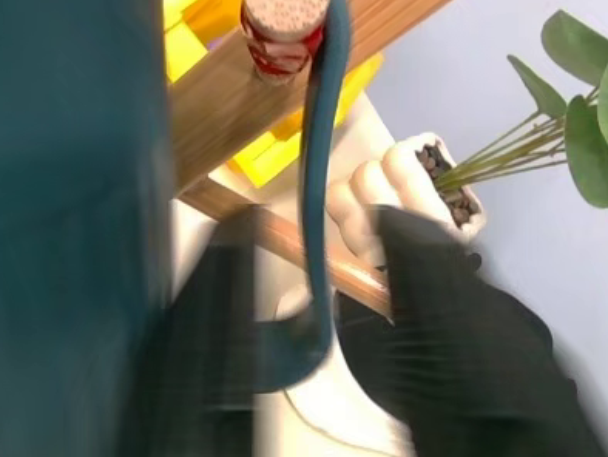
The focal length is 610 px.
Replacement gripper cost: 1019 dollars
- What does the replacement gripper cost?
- 1019 dollars
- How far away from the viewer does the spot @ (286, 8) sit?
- Its depth is about 6.5 cm.
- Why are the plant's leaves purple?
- The plant's leaves are green, not purple.
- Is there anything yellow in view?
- Yes, there are bright yellow objects near the top.
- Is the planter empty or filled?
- Filled with pebbles and stems
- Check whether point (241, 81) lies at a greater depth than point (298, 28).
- yes
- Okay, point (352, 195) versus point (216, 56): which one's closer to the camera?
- point (216, 56)
